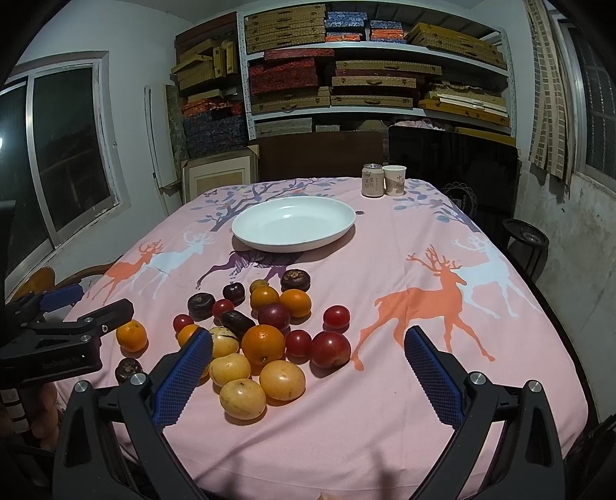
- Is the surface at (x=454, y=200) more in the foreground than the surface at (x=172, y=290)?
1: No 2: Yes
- 1: No
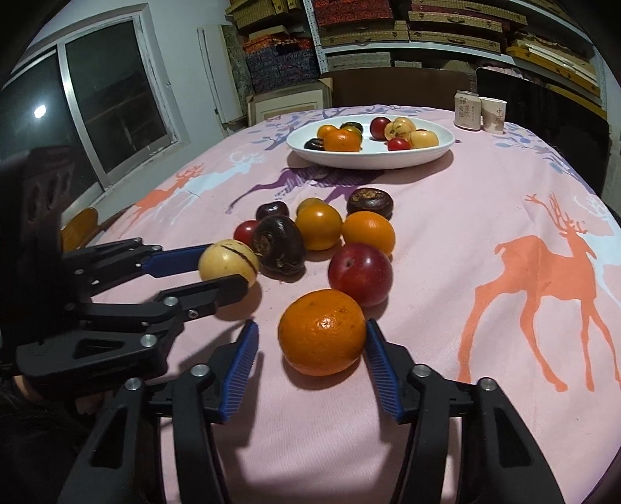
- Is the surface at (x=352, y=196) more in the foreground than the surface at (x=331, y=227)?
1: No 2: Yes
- 1: No
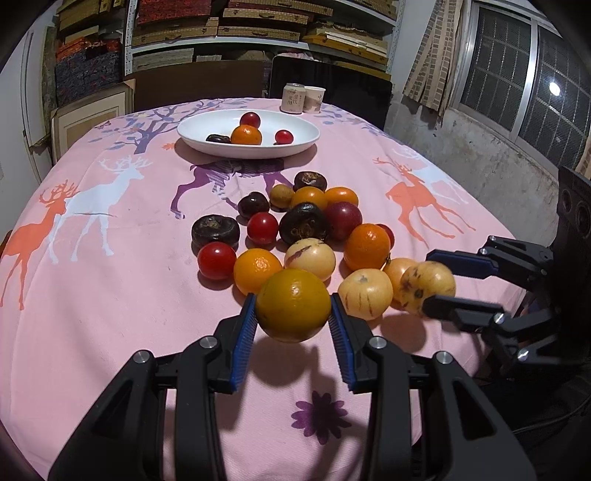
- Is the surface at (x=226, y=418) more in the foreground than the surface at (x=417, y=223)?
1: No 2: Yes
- 2: Yes
